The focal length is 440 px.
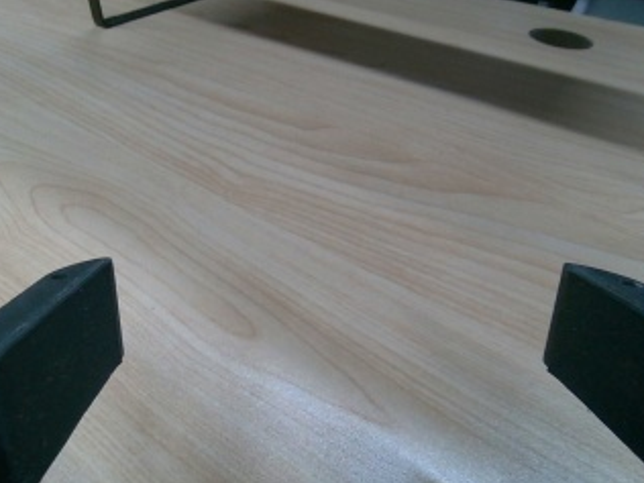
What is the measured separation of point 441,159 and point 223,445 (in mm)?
137

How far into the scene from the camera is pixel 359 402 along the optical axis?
10.7 cm

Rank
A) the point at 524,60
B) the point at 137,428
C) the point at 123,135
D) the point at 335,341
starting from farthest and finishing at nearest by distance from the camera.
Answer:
the point at 524,60
the point at 123,135
the point at 335,341
the point at 137,428

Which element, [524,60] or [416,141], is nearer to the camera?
[416,141]

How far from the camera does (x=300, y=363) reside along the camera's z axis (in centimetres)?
11.3

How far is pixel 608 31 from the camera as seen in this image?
1.029 feet

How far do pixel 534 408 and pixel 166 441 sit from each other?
0.285 ft

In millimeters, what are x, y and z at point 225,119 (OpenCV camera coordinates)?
(-43, -55, 195)

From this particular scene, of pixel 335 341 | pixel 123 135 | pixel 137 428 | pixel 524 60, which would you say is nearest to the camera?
pixel 137 428

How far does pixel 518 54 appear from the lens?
0.902ft

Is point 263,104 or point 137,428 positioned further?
point 263,104

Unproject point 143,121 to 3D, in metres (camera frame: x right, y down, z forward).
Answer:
(-0.079, -0.053, 0.191)

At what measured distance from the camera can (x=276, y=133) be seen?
0.620 ft

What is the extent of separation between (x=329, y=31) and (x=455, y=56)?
80 mm

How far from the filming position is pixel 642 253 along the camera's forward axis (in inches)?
6.02

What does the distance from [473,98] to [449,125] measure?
0.033 m

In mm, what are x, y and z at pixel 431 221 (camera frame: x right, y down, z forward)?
(37, -7, 156)

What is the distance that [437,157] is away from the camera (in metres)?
0.185

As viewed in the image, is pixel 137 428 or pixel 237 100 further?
pixel 237 100

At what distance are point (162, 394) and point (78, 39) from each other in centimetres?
24.1

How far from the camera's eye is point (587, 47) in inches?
11.40

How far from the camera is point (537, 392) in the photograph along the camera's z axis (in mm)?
113

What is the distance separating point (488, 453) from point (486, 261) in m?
0.061
